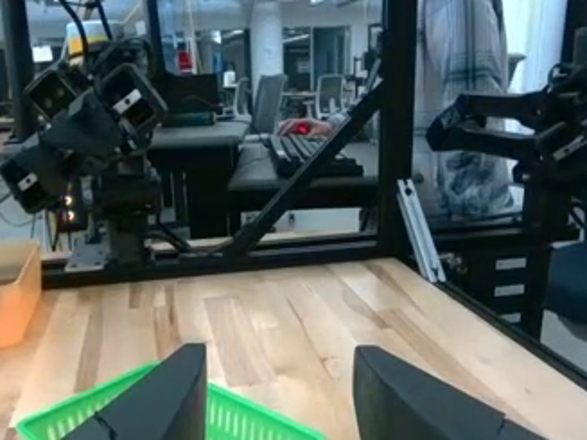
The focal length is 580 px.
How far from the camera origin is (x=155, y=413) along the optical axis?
0.073m

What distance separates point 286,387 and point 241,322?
0.098m

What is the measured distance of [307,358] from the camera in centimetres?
41.5

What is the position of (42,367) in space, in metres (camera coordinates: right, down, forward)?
(-0.189, 0.110, 0.412)

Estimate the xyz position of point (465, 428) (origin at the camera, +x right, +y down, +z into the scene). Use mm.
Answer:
(21, 26, 72)

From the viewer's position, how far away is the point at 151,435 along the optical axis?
6.6 cm

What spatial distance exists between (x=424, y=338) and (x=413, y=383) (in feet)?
1.206

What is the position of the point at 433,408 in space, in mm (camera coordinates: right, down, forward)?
(19, 25, 79)

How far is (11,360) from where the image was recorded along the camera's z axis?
41.9 centimetres

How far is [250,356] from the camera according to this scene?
0.415 m

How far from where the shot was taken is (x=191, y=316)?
478mm

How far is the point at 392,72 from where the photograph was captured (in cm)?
73.7

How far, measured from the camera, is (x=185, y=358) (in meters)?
0.096

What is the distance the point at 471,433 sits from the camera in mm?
71
